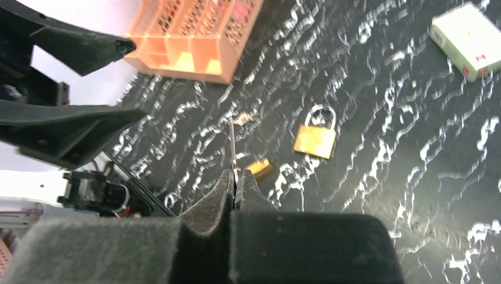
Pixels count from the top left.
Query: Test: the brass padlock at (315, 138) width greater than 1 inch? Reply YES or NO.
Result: YES
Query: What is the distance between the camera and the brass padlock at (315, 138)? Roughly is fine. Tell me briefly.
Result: Somewhere near 18 inches.
